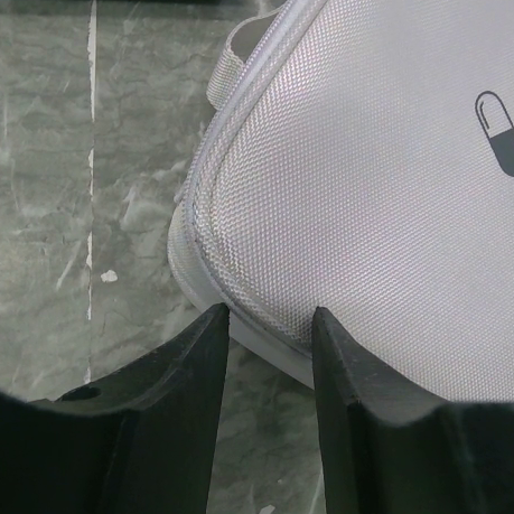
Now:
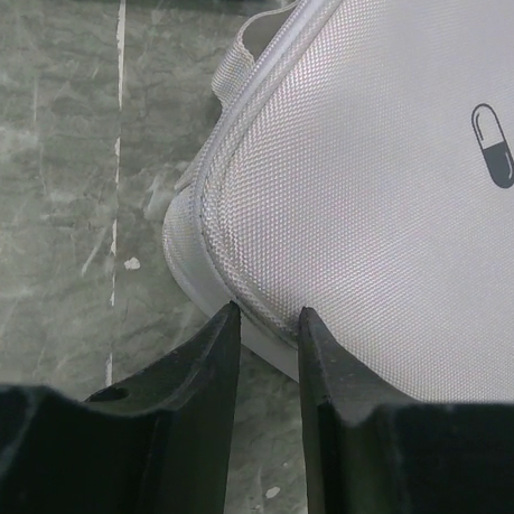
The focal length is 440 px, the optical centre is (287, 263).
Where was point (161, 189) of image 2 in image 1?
[138, 199]
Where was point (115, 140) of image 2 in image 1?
[89, 152]
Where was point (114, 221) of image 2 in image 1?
[89, 233]
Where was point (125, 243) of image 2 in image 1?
[101, 256]
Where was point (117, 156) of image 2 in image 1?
[90, 168]
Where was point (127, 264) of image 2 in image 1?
[103, 277]
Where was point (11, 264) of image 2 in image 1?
out of view
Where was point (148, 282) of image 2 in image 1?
[126, 295]
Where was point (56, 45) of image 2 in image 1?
[26, 61]
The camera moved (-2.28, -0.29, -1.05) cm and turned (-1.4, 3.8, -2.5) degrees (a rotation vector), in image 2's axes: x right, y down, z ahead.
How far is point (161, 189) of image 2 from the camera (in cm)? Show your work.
In image 1: (138, 199)
Lens distortion: small
Without the rotation = (138, 199) rotated by (1.4, -3.8, 2.5) degrees = (107, 179)
Parallax in x = 107 - 161 = -54 px
Pixels from centre = 107 - 287 = -180 px
Depth = (focal length · move right - pixels from centre · move ahead) / parallax = (440 · (-2.28) - (-180) · (-1.05)) / (-54) = (-1003.2 - 189) / (-54) = -1192.2 / (-54) = 22.1 cm
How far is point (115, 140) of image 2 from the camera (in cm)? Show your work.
In image 1: (89, 152)
Lens distortion: small
Without the rotation = (89, 152) rotated by (1.4, -3.8, 2.5) degrees = (57, 127)
Parallax in x = 57 - 115 = -58 px
Pixels from centre = 57 - 287 = -230 px
Depth = (focal length · move right - pixels from centre · move ahead) / parallax = (440 · (-2.28) - (-230) · (-1.05)) / (-58) = (-1003.2 - 241.5) / (-58) = -1244.7 / (-58) = 21.5 cm
